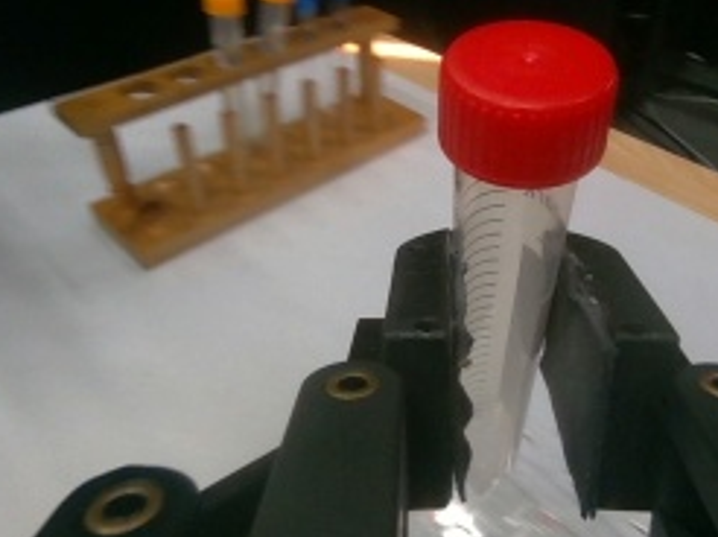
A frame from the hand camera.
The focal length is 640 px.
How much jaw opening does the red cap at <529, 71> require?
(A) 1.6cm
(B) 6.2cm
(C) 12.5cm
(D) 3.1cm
(A) 1.6cm
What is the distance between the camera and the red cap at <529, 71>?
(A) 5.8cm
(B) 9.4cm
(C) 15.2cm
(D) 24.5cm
(A) 5.8cm
